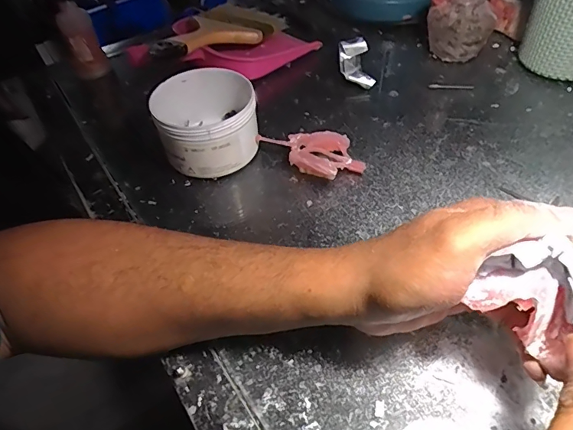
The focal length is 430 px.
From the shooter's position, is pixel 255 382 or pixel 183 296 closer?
pixel 183 296

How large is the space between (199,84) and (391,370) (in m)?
0.303

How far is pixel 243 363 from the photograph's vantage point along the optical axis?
0.280 m

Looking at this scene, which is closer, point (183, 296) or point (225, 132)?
point (183, 296)

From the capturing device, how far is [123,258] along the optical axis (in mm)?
254

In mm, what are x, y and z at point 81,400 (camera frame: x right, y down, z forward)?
(-488, 442, 1015)

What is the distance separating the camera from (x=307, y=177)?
1.265 ft

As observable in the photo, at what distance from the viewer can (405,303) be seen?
208 millimetres

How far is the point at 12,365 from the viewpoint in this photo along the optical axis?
1000mm

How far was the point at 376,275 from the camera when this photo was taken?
21.7 cm

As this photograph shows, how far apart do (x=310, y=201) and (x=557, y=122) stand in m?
0.268

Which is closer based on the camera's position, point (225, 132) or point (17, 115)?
point (225, 132)

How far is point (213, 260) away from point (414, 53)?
1.347ft

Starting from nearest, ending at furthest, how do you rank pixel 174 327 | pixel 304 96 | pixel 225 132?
pixel 174 327 → pixel 225 132 → pixel 304 96

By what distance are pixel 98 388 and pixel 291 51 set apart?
0.924 m

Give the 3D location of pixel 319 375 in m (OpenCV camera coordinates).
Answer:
(0.021, 0.102, 0.271)

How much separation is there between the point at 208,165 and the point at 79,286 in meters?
0.162

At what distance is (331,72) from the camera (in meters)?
0.495

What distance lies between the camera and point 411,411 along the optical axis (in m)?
0.254

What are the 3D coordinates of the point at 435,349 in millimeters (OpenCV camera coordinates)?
(97, 88, 278)

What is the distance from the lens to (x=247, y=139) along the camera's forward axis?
0.384m

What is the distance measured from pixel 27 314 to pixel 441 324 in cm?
26.1

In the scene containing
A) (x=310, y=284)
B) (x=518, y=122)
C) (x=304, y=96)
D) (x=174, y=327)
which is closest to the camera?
(x=310, y=284)
